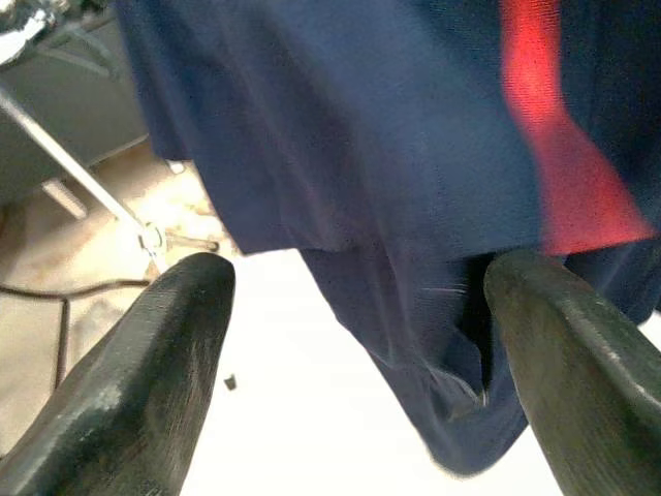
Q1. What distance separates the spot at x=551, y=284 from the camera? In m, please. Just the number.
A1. 0.076

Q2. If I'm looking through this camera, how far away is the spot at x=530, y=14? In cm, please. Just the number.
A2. 9.0

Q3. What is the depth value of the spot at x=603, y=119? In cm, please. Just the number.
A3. 9.9

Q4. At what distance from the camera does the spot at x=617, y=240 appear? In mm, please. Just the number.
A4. 100

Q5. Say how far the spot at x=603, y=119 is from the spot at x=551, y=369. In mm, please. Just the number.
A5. 64

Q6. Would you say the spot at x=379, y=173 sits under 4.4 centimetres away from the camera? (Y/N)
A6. N

